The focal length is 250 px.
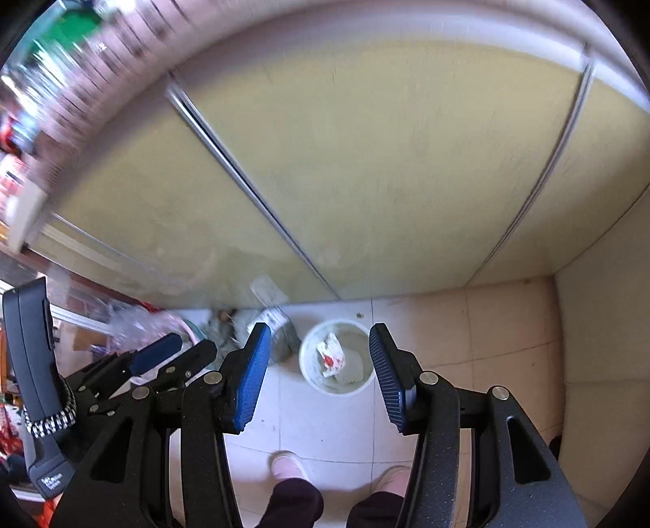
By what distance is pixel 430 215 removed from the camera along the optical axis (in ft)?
0.802

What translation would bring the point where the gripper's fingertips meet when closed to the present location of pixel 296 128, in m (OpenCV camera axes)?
(-0.015, -0.130, 0.018)

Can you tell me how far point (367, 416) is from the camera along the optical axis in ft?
1.896

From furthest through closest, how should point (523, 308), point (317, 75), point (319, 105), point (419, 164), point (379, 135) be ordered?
point (523, 308), point (419, 164), point (379, 135), point (319, 105), point (317, 75)

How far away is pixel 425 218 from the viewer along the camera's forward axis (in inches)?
9.83

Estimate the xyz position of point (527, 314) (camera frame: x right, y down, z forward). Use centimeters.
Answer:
(58.9, 13.2, 50.8)

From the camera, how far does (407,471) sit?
48.4cm

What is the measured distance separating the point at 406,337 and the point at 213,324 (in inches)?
23.22

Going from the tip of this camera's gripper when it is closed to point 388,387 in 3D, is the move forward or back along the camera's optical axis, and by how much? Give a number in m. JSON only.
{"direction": "back", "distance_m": 0.047}

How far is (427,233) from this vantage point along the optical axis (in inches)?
11.10

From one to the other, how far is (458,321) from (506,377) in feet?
0.740

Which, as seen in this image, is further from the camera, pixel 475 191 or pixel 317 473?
pixel 317 473

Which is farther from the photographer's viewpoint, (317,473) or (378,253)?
(317,473)

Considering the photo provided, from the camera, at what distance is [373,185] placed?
0.673ft

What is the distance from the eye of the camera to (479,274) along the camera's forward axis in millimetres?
433

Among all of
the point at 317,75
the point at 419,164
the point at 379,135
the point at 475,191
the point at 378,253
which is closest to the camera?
the point at 317,75

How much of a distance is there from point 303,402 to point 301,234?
552 millimetres

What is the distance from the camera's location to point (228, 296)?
593 millimetres

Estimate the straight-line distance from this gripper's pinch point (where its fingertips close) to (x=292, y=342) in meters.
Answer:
0.590

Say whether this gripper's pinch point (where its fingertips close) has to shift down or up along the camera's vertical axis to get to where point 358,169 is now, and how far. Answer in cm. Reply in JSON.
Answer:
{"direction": "up", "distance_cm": 11.5}

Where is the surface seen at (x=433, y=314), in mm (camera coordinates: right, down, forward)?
(308, 124, 609)

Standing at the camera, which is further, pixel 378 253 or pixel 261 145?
pixel 378 253

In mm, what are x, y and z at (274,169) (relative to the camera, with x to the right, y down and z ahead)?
(-35, -79, 187)

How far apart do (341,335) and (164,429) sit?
1.778ft

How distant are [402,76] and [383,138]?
52mm

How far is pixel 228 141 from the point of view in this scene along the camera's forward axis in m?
0.155

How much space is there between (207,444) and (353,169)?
19.4cm
